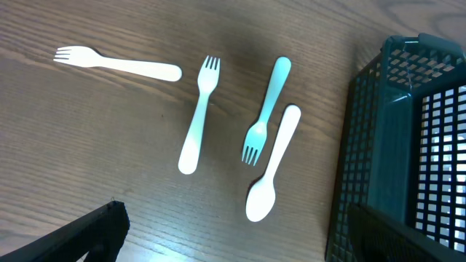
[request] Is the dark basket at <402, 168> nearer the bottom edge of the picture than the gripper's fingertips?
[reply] No
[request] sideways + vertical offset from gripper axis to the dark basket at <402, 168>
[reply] Right by 0.234 m, down by 0.118 m
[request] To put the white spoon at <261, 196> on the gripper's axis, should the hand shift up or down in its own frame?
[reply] Down
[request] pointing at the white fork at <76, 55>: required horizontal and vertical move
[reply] Left by 0.201 m, up by 0.028 m
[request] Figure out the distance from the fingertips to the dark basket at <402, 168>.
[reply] 0.330 m
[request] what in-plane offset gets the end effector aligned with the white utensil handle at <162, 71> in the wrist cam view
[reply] Left by 0.094 m, up by 0.006 m
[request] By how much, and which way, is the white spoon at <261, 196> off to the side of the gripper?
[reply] Right by 0.033 m
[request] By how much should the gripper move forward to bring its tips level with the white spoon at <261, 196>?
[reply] 0.157 m
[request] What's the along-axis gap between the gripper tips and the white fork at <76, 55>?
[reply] 0.238 m
